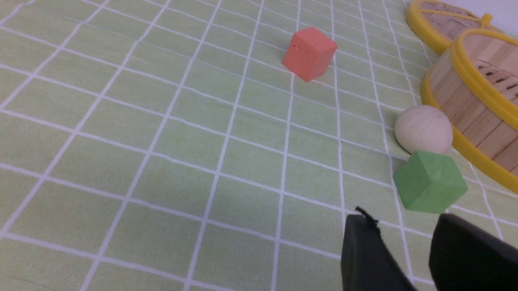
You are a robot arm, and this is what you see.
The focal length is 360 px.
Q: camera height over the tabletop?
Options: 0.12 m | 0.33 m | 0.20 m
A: 0.20 m
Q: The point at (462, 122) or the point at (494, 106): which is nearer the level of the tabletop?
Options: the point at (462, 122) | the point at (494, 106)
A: the point at (462, 122)
